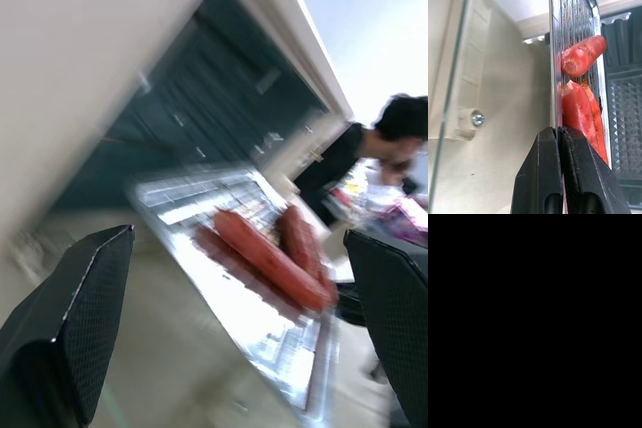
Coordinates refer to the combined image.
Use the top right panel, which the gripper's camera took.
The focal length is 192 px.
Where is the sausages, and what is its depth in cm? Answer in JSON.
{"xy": [580, 53], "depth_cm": 12.7}
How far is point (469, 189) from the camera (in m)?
0.152
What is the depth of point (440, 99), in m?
0.138
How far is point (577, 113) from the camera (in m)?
0.107
